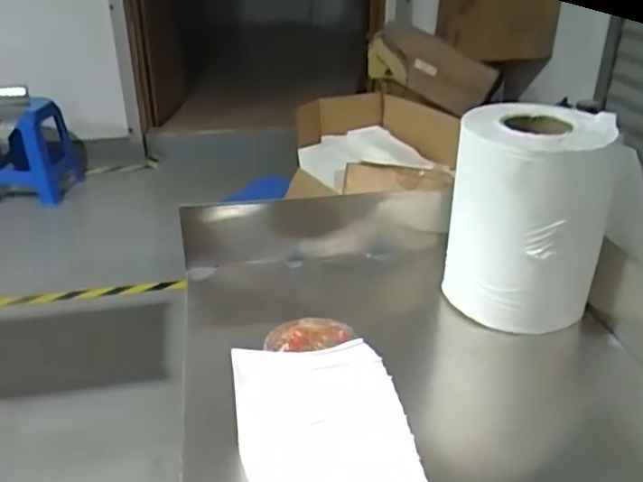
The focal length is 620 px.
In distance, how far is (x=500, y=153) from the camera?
0.657 m

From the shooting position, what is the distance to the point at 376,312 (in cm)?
96.2

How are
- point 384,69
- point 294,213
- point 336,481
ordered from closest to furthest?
point 336,481, point 294,213, point 384,69

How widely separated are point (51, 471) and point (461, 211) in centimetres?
137.4

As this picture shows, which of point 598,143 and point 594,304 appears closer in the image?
point 598,143

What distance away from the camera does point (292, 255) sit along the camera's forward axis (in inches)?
34.72

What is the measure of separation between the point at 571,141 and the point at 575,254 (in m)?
0.137

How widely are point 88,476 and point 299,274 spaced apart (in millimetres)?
1034

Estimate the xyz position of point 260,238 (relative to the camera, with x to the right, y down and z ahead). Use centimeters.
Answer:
(-8.3, -0.3, 85.1)

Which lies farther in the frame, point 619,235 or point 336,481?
point 619,235

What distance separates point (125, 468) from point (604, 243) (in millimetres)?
1304

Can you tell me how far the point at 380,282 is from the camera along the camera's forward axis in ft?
3.053

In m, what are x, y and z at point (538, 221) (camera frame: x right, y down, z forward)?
(0.238, -0.021, 0.683)

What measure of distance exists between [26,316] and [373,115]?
1.704m

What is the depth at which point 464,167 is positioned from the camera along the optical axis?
750mm

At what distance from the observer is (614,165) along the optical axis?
0.670 meters

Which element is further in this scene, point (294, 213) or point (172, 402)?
point (172, 402)

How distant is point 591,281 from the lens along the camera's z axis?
0.756 meters

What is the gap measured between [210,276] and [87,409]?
1.126 m

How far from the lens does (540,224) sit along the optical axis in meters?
0.685

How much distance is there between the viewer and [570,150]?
0.650m

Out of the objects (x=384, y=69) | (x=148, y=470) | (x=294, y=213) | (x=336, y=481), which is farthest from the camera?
(x=384, y=69)

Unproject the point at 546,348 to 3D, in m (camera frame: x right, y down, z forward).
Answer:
(0.276, 0.132, 0.762)
